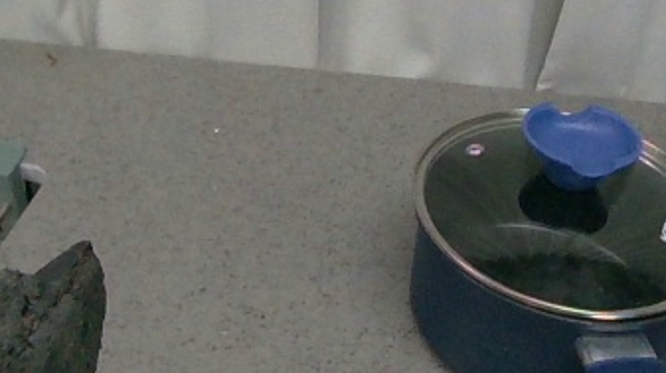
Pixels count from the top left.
What do the fingertips have to move, sideways, up/down and forward/back, to reach the pot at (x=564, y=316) (metres)? Just the number. Positive means left and up and forward.
[-0.090, -0.195, +0.198]
